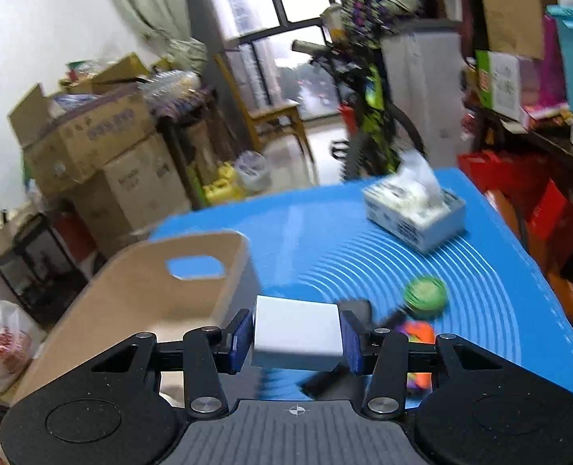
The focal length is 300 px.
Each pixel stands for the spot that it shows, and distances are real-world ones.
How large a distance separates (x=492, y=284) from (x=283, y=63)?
305.9 cm

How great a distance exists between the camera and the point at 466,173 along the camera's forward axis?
0.92 metres

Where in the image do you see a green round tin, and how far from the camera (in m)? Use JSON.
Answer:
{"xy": [425, 294], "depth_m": 0.286}

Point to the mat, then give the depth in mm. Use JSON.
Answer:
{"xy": [479, 288], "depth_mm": 286}

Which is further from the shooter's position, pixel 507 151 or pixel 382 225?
pixel 507 151

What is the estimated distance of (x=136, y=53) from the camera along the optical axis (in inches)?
59.74

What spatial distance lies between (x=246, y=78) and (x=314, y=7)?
104.0cm

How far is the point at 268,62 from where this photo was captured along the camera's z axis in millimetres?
2727

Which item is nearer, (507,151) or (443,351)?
(443,351)

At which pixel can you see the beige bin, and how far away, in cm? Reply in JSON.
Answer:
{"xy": [138, 288], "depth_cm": 36.1}

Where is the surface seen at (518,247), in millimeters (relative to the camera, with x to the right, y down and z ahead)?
(308, 15, 314)

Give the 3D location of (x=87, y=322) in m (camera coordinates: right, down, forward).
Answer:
(-0.232, 0.100, 0.281)

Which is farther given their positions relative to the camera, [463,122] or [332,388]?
[463,122]

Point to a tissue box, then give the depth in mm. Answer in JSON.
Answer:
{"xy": [416, 218], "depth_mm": 350}

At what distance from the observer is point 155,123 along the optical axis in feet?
3.65

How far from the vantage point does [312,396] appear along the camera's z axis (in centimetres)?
21.9

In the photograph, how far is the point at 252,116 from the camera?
1911mm

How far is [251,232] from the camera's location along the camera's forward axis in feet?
1.75

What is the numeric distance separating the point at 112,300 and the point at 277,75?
9.928 ft

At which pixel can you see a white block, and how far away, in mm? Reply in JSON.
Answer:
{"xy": [297, 338], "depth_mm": 119}

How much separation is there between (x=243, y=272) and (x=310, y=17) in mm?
3103

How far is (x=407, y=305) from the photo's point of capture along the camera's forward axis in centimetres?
29.2
